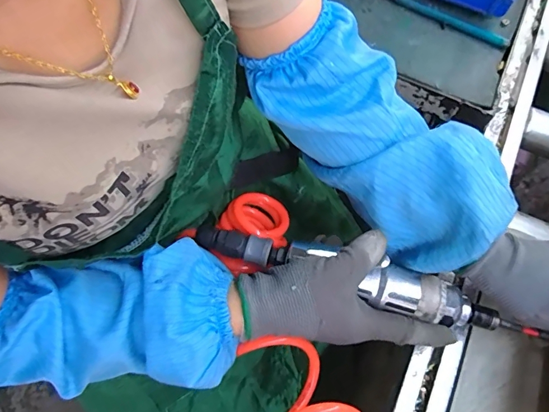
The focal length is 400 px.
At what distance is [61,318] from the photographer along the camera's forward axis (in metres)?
0.27

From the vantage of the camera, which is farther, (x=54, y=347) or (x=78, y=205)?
(x=54, y=347)

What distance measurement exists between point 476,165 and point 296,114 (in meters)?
0.14

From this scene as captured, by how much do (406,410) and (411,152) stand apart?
21.1cm

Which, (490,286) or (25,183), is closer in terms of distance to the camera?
(25,183)

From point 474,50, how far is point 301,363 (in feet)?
1.40

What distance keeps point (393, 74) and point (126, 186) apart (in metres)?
0.21

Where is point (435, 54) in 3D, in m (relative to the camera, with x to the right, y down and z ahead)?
(0.190, -0.179, 0.475)

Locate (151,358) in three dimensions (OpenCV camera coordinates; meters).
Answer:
(-0.082, 0.102, 0.271)

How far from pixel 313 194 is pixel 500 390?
242mm

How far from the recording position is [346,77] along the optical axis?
0.29m

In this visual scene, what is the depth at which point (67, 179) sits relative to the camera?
0.21 meters

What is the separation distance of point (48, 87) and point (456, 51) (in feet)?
1.47

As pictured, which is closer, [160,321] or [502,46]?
[160,321]

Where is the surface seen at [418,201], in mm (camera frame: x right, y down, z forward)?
(111, -4, 310)

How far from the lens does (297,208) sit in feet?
1.40

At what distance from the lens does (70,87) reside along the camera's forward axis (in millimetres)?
202

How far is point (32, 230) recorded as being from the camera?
218 millimetres

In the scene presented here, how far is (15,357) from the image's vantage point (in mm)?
267

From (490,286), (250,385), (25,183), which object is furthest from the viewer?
(250,385)

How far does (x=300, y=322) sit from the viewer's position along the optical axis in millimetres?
296

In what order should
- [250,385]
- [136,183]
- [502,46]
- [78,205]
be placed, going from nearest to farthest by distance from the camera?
[78,205], [136,183], [250,385], [502,46]

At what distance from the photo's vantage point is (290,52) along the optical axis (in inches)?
11.22
